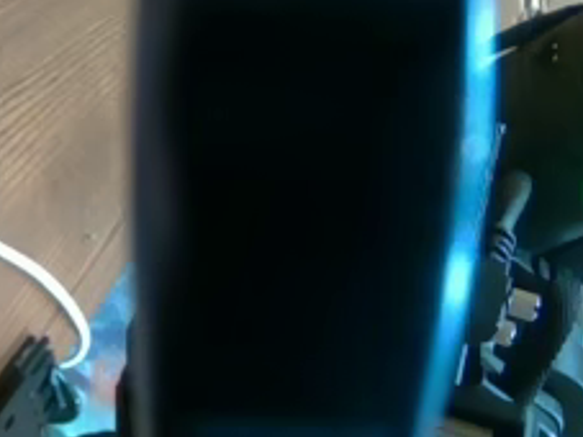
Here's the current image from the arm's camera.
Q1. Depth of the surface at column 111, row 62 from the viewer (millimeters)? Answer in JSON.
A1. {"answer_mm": 865}

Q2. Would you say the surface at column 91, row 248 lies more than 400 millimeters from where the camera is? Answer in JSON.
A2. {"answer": true}

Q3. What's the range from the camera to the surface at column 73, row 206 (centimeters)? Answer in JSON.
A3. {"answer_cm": 78.7}

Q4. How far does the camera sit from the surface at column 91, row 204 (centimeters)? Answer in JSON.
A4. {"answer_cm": 82.5}

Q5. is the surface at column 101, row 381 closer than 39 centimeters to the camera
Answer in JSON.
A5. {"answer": false}

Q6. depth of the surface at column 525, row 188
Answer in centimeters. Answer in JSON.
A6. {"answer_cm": 23.5}

